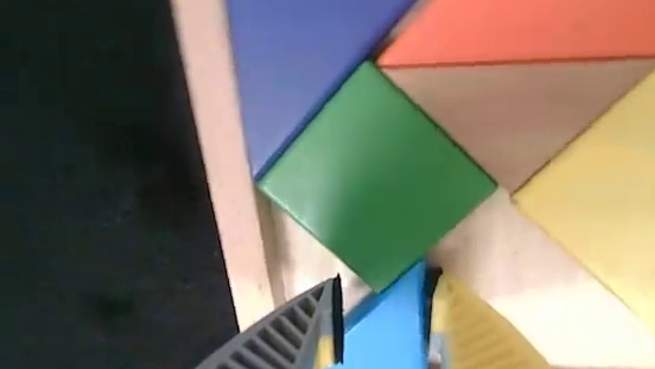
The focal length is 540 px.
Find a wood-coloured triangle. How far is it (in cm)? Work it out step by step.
Location: (522, 114)
Edges: (523, 64), (528, 178)
Size in the image = √((528 - 523)² + (178 - 64)²) = 114 px
True size ≈ 2.3 cm
Depth = focal length × true size / size in the image = 540 × 2.3 / 114 = 10.9 cm
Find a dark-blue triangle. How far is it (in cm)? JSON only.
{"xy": [322, 7], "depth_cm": 10.3}
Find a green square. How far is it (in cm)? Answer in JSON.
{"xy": [377, 179], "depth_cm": 11.3}
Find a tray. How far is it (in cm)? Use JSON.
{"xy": [196, 55], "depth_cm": 10.6}
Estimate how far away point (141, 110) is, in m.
0.117
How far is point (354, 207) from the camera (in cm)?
11.6
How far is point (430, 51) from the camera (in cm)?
10.4
